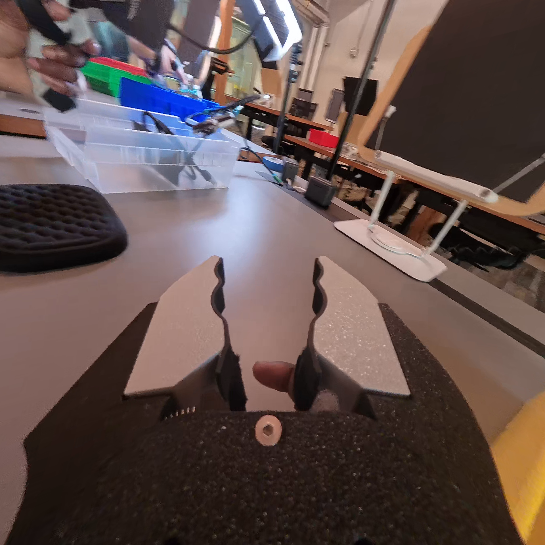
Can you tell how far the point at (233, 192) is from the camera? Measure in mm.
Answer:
Roughly 538 mm from the viewpoint.
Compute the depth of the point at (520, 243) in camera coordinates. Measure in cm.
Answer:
That's 125.6 cm.
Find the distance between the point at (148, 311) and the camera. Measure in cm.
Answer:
Approximately 8.6 cm.
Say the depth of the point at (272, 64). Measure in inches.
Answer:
Estimated at 92.3 in.
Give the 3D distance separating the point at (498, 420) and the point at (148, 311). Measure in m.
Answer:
About 0.328 m apart.
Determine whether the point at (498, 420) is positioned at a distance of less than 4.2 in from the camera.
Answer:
No.
